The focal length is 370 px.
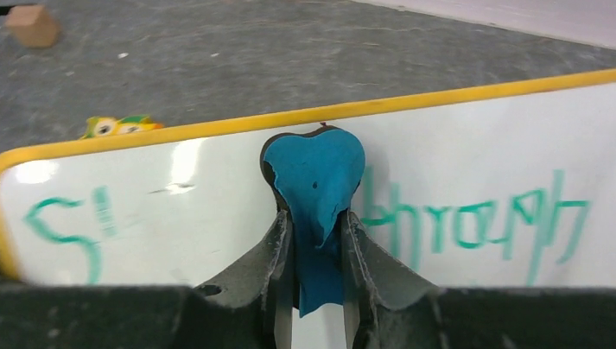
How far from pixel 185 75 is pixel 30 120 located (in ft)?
0.49

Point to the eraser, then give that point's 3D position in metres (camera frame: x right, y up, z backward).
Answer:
[315,180], at (0.003, -0.002, -0.133)

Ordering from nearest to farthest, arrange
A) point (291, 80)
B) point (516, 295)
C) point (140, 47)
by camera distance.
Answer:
point (516, 295)
point (291, 80)
point (140, 47)

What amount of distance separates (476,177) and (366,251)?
0.09m

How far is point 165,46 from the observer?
40.6cm

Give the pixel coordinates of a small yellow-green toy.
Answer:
(119, 125)

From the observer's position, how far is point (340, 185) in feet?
0.44

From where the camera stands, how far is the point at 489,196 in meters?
0.17

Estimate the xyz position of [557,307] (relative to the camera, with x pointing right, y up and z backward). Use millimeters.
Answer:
(23, -12, -33)

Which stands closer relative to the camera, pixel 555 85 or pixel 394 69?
pixel 555 85

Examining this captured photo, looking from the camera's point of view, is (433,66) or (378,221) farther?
(433,66)

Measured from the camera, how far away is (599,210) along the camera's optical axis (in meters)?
0.17

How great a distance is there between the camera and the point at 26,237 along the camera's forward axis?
0.15 metres

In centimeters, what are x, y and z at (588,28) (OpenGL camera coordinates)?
(30.6, 16.0, -39.2)

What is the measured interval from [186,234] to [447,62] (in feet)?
1.07

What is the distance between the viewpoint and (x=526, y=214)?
16.9 centimetres

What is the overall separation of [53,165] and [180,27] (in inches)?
12.47

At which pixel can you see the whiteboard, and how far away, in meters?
(495, 168), 0.163 meters

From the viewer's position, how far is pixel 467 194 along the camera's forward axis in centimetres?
16.2

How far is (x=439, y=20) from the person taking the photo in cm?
40.8
